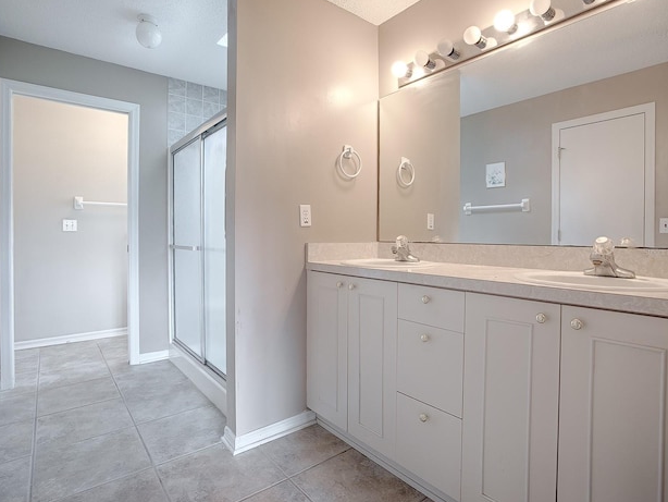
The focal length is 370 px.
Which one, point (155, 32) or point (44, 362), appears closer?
point (155, 32)

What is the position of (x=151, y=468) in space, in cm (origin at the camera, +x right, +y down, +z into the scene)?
(-78, 93, 158)

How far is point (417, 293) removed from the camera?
1.39 metres

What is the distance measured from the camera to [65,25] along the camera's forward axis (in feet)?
7.59

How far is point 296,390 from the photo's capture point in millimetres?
1929

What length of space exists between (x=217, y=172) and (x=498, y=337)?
1.91 m

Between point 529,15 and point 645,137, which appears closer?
point 645,137

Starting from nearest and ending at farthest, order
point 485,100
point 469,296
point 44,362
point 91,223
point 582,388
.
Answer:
point 582,388
point 469,296
point 485,100
point 44,362
point 91,223

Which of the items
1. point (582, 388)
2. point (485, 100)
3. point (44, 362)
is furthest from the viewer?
point (44, 362)

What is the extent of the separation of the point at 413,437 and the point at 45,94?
316 centimetres

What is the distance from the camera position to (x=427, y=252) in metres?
2.05

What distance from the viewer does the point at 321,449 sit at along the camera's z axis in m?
1.74

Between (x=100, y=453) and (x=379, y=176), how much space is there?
79.1 inches

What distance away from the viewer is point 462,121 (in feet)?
6.10

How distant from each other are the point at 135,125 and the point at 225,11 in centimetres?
124

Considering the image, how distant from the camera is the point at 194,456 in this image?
1675 millimetres

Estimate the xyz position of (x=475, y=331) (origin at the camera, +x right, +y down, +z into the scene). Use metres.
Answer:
(0.46, 0.26, 1.19)

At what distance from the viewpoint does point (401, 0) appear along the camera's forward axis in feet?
6.66

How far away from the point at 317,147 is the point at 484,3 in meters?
1.03

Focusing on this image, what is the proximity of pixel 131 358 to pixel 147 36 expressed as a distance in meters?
2.28

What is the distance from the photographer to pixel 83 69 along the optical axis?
2.71m

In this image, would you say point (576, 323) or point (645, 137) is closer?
point (576, 323)

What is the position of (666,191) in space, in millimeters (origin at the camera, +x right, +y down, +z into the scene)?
(1143, -206, 1265)
